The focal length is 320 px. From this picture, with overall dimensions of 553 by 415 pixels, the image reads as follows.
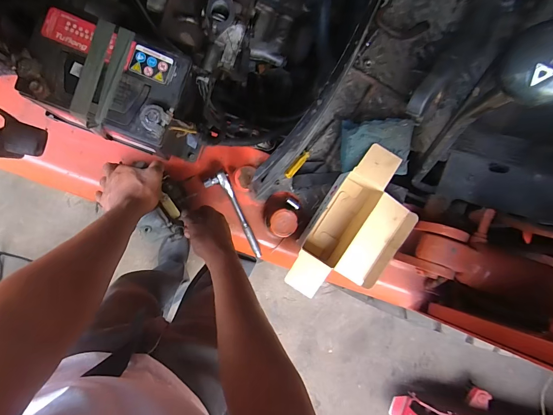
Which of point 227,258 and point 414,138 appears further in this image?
point 414,138

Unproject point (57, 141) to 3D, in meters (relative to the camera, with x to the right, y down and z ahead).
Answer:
(-0.416, -0.126, 0.562)

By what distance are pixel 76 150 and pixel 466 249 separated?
0.736 metres

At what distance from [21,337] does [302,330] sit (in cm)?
127.1

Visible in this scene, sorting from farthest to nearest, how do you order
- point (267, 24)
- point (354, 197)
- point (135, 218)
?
point (354, 197)
point (267, 24)
point (135, 218)

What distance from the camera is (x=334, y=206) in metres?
0.686

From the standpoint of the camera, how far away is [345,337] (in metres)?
1.472

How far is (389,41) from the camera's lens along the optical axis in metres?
0.712

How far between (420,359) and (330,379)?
44.2 centimetres

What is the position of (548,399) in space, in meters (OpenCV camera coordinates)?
(1.206, 0.860, 1.585)

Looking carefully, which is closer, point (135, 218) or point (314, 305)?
point (135, 218)

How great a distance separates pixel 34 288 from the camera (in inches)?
10.51

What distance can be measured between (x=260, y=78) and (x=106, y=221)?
0.501m

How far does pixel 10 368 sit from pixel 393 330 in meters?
1.574

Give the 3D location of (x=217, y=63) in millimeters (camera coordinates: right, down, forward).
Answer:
(-105, -253, 557)

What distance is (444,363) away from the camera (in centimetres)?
161.2

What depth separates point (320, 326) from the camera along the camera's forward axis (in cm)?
142.8

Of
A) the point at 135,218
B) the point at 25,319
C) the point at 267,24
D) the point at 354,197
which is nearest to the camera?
the point at 25,319

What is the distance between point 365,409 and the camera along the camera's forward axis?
4.965 ft

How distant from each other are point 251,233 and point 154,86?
348mm

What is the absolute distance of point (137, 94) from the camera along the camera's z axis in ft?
1.273

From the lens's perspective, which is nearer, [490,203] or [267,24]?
[267,24]

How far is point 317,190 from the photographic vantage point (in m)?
0.687
